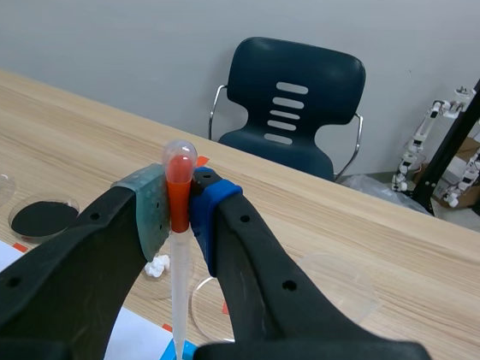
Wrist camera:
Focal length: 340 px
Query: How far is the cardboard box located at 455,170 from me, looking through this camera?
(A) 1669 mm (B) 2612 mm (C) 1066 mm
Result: (A) 1669 mm
